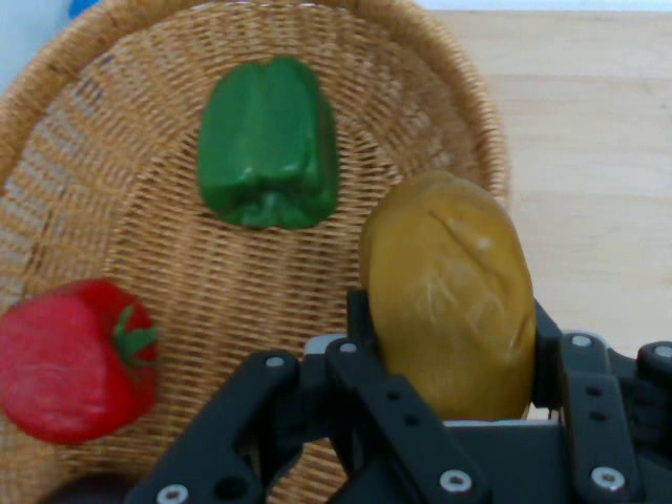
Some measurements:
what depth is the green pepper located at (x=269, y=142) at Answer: 30.5 centimeters
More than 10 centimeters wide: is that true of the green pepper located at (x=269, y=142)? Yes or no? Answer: No
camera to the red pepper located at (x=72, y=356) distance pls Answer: 28.2 centimeters
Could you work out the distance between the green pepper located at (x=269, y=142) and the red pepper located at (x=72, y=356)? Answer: 13.2 centimeters
